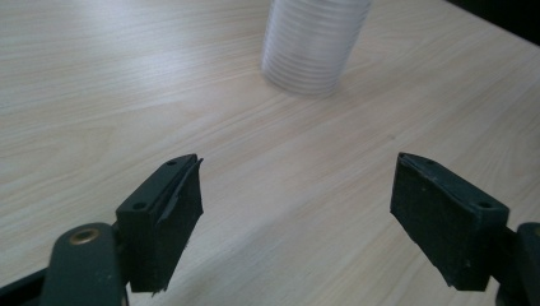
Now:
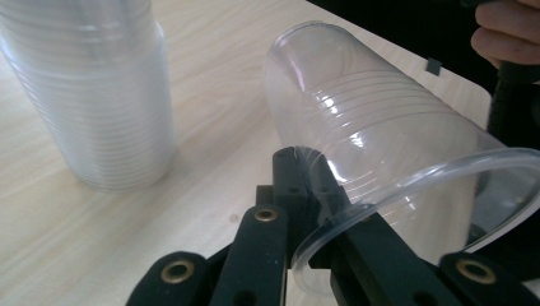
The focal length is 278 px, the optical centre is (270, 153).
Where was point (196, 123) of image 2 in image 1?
[350, 66]
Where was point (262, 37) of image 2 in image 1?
[396, 16]
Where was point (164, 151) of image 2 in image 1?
[341, 70]
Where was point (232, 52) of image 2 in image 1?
[371, 23]
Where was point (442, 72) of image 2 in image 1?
out of view
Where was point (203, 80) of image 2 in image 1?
hidden
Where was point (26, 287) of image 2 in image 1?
[244, 138]
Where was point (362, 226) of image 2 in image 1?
on the gripper
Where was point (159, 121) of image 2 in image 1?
[354, 38]
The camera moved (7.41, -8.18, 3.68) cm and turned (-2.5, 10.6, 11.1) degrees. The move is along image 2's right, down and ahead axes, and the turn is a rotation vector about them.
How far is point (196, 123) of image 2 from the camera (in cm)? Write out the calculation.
Same point in image 1: (350, 66)
Lens distortion: small
Corrected for the turn = (350, 66) rotated by (2.5, -10.6, -11.1) degrees = (279, 47)
Parallax in x = 279 − 196 = 83 px
Pixels from centre = 279 − 270 = 9 px
Depth = (focal length × move right − pixels from centre × move ahead) / parallax = (278 × 7.41 − 9 × 3.68) / 83 = (2059.98 − 33.12) / 83 = 2026.86 / 83 = 24.4 cm
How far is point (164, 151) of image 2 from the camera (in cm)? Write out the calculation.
Same point in image 1: (341, 70)
Lens distortion: small
Corrected for the turn = (341, 70) rotated by (2.5, -10.6, -11.1) degrees = (271, 52)
Parallax in x = 271 − 164 = 107 px
Pixels from centre = 271 − 270 = 1 px
Depth = (focal length × move right − pixels from centre × move ahead) / parallax = (278 × 7.41 − 1 × 3.68) / 107 = (2059.98 − 3.68) / 107 = 2056.3 / 107 = 19.2 cm
